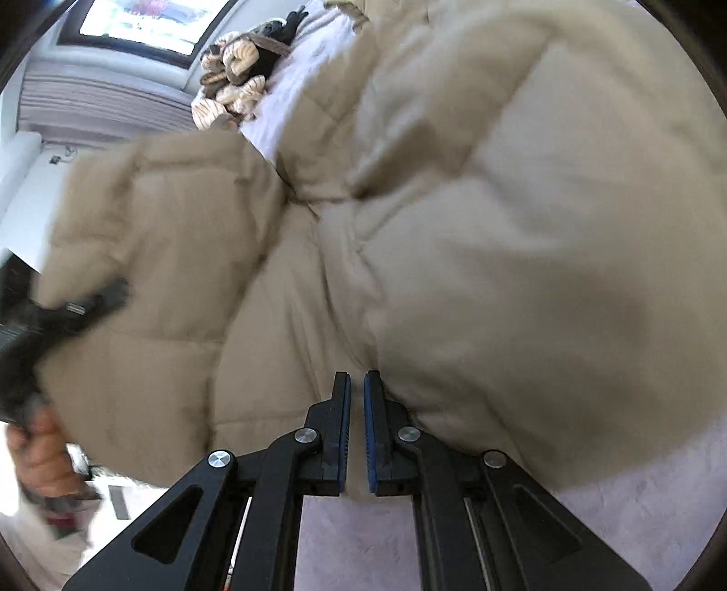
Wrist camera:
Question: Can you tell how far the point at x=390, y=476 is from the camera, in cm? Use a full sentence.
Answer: The point at x=390, y=476 lies at roughly 6.5 centimeters from the camera.

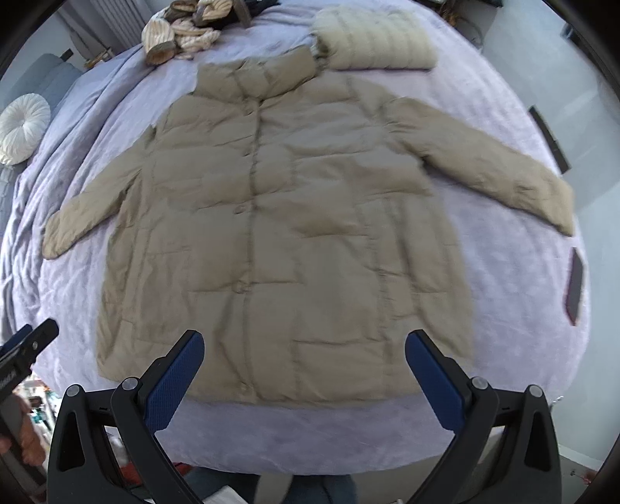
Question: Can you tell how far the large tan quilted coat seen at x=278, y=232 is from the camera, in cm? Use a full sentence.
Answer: The large tan quilted coat seen at x=278, y=232 lies at roughly 29.4 centimeters from the camera.

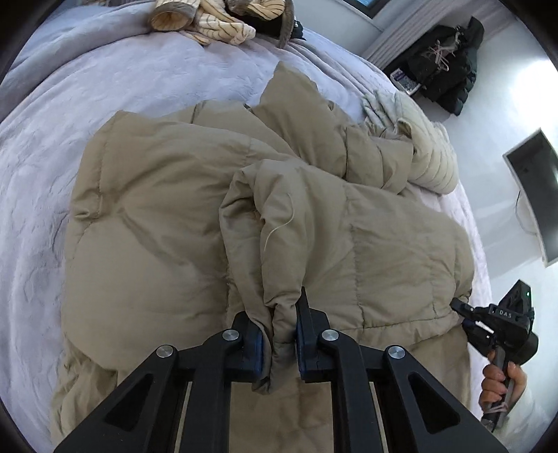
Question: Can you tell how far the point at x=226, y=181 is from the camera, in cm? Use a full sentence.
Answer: The point at x=226, y=181 lies at roughly 12.5 centimeters from the camera.

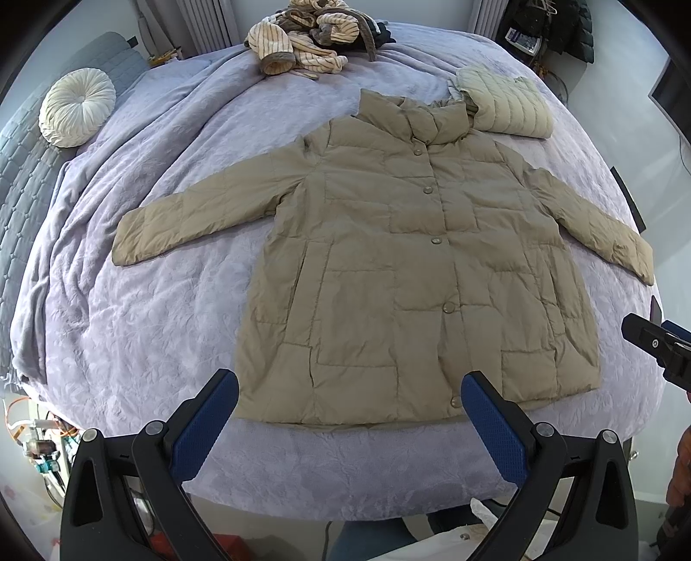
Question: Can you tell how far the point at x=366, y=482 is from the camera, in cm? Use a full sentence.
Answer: The point at x=366, y=482 lies at roughly 28.2 centimeters from the camera.

